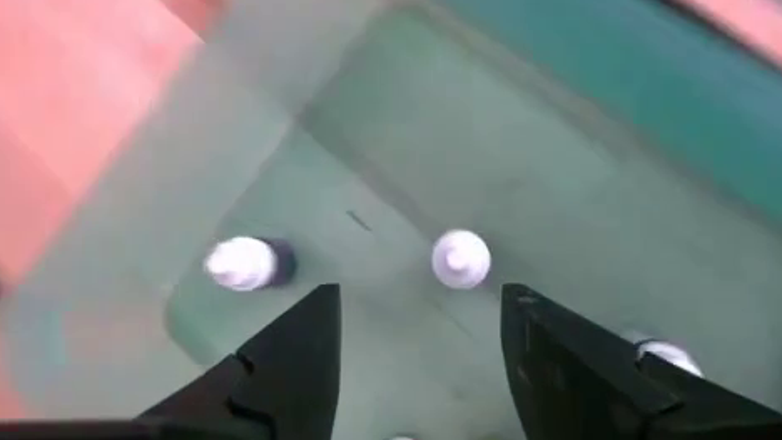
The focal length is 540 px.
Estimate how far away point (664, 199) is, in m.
0.186
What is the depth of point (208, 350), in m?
0.214
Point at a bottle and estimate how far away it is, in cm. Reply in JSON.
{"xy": [249, 263], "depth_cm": 17.1}
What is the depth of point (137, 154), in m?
0.229
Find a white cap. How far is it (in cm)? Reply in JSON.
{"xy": [460, 253], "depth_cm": 15.6}
